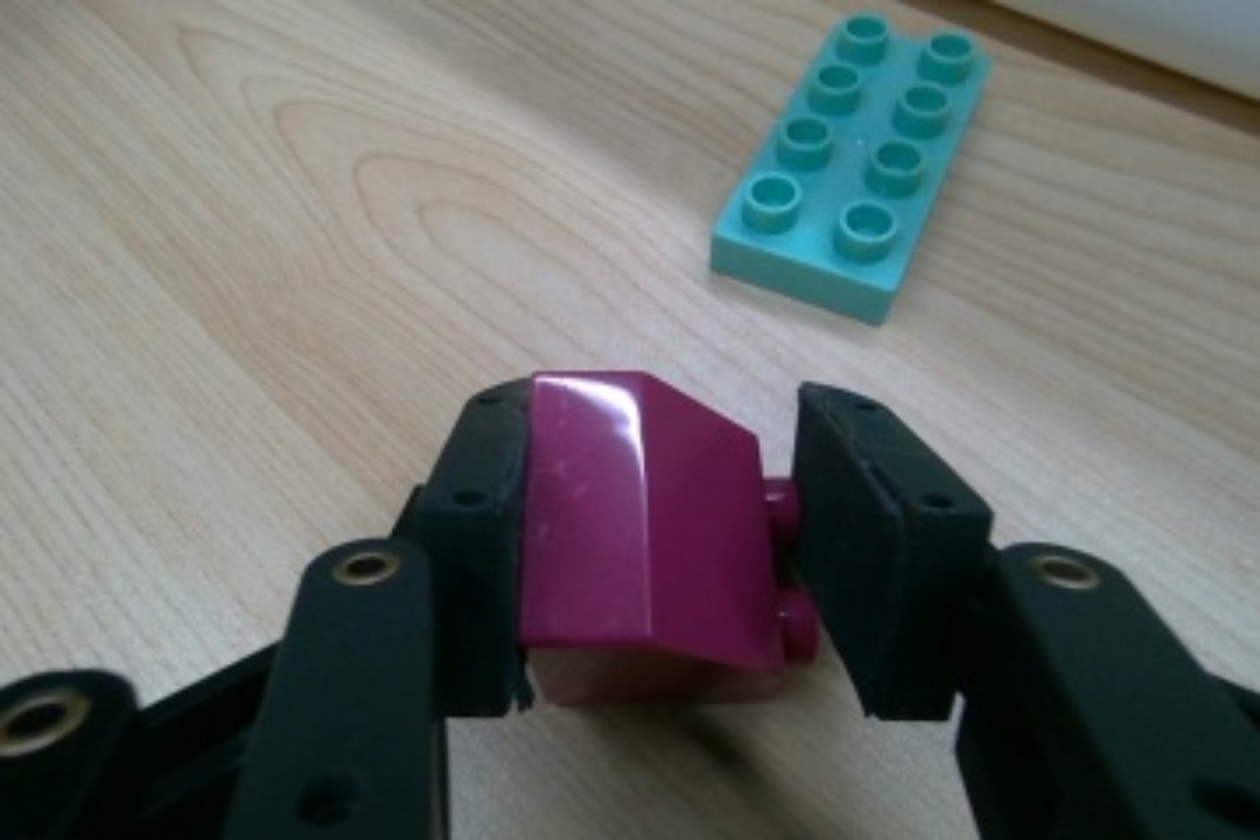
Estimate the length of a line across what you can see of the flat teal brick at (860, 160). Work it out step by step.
Real span: about 2.9 cm
Edges: (779, 126), (937, 193)
Apparent span = sqrt((937 - 779)^2 + (193 - 126)^2) = 172 px
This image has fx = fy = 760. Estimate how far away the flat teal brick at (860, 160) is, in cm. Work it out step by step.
Depth = focal length * real span / apparent span = 760 * 2.9 / 172 = 12.8 cm
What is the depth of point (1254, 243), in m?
0.130
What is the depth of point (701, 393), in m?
0.124
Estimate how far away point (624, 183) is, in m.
0.149
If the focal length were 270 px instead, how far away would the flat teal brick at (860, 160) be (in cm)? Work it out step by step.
Depth = focal length * real span / apparent span = 270 * 2.9 / 172 = 4.6 cm
